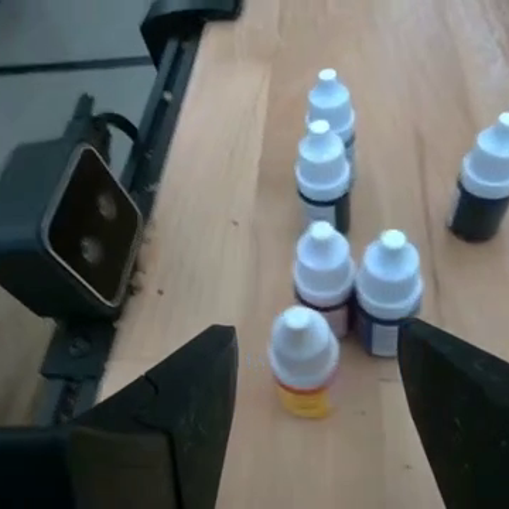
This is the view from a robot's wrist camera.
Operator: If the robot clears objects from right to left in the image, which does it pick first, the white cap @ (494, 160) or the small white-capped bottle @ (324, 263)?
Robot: the white cap
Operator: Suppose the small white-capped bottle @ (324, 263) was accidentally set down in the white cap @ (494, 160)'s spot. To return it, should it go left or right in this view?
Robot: left
